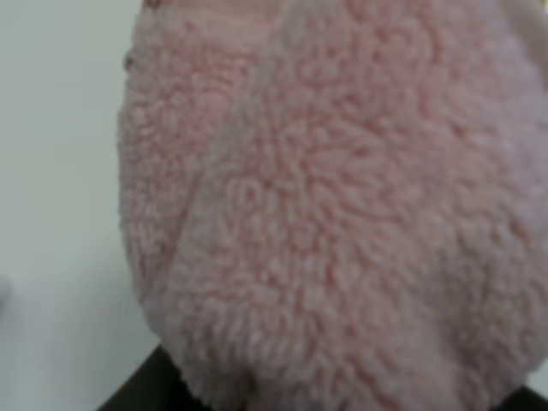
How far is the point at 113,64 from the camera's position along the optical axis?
22.1 cm

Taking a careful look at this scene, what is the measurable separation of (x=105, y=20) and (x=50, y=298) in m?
0.118

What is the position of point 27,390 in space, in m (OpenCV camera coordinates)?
(-0.096, 0.074, 0.206)

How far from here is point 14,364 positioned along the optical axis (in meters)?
0.207

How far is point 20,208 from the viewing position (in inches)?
8.32

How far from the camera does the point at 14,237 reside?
21.1cm

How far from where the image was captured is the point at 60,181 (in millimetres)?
211

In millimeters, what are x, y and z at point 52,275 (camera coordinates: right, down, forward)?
(-87, 29, 209)

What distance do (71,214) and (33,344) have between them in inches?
2.09

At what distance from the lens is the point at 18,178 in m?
0.212

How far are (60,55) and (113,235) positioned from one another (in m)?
0.082

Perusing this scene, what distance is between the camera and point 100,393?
0.205 meters

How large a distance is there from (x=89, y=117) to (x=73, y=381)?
0.345ft

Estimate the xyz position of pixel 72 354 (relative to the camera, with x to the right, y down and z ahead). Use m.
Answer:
(-0.079, 0.060, 0.206)

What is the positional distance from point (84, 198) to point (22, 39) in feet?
0.252

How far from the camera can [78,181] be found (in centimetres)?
21.0

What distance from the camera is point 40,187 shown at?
211 millimetres
